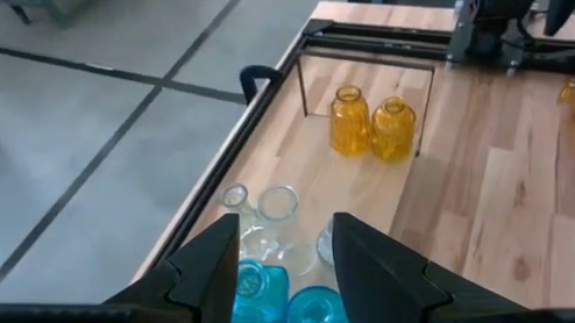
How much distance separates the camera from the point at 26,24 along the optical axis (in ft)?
10.832

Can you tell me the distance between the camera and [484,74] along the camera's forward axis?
74.5cm

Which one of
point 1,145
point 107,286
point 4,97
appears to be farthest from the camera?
point 4,97

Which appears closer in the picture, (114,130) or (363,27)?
(363,27)

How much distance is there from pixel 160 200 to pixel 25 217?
769mm

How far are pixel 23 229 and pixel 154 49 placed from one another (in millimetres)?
1493

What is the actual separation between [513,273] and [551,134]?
0.860 ft

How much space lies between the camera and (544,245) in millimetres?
531

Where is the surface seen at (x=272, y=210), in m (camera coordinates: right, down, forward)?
(-0.022, 0.071, 0.541)

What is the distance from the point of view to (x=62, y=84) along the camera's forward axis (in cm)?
258.0

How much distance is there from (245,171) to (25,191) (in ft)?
6.216

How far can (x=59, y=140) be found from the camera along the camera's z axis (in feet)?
7.209

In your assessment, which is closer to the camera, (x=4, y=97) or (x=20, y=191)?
(x=20, y=191)

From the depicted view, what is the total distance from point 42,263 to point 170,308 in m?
2.010

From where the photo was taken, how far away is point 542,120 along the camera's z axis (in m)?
0.660

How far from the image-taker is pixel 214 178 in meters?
0.680

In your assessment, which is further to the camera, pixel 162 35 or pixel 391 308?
pixel 162 35

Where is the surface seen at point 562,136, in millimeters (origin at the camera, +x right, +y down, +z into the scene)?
(436, -40, 633)

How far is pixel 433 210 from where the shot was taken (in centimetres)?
58.7

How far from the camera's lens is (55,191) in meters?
1.933

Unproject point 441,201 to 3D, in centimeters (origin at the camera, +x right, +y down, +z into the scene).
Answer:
(23.4, 6.2, 59.5)

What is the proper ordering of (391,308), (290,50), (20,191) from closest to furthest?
1. (391,308)
2. (290,50)
3. (20,191)

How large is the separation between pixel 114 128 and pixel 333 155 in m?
1.913
